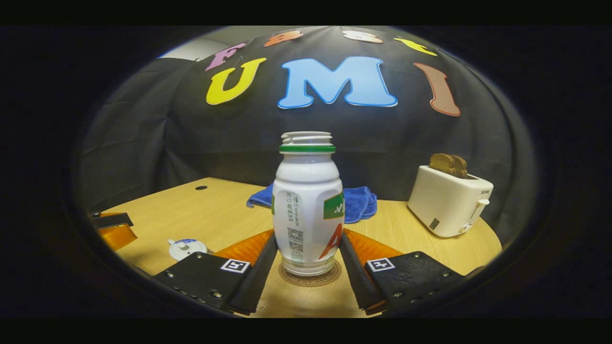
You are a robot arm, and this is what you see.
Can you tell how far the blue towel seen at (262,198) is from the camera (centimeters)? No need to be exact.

Seen from the camera, the blue towel seen at (262,198) lies at a depth of 39 cm.

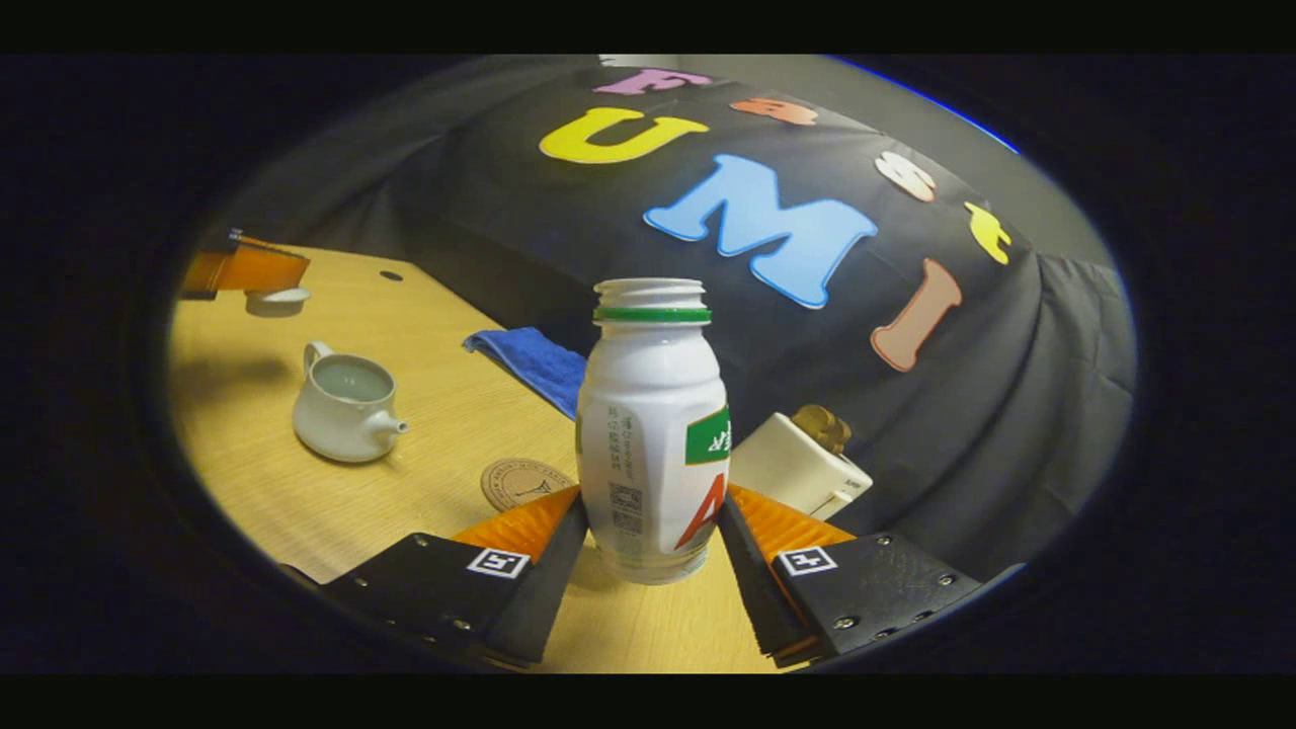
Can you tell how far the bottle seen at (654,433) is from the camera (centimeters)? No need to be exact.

Seen from the camera, the bottle seen at (654,433) lies at a depth of 10 cm.

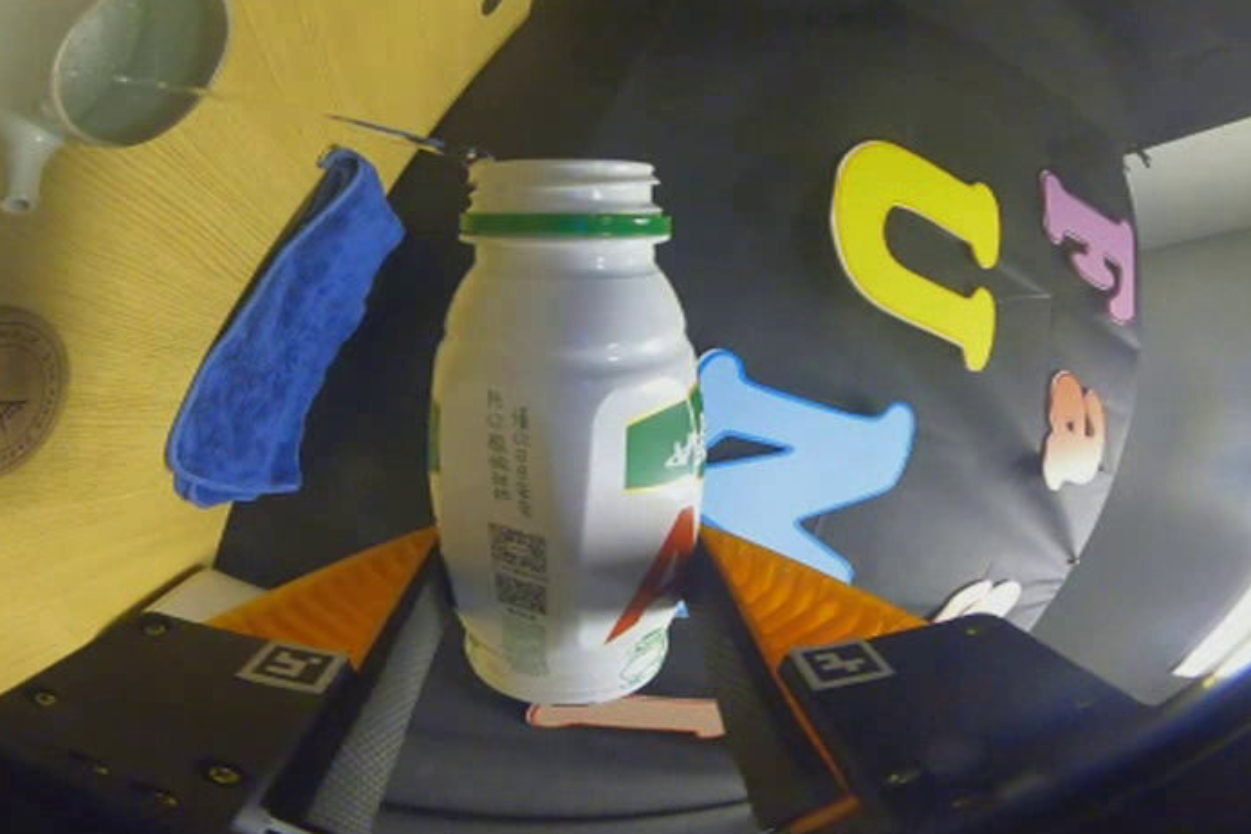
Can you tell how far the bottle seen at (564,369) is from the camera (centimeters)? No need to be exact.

Seen from the camera, the bottle seen at (564,369) lies at a depth of 10 cm.

